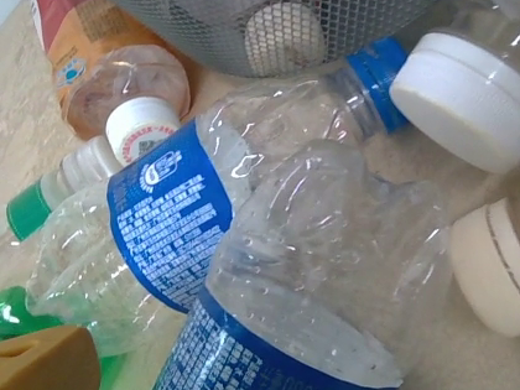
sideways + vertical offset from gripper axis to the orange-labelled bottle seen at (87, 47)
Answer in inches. To line the gripper up with the orange-labelled bottle seen at (87, 47) in its own frame, it should move 4.3 inches to the left and 1.0 inches up.
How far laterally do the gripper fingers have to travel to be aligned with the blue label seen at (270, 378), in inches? In the left-right direction, the blue label seen at (270, 378) is displaced from the claw by 0.5 inches to the left.
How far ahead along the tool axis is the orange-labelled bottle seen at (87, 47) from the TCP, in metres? The fingertips would draw level with the orange-labelled bottle seen at (87, 47) after a forward move of 0.144 metres.
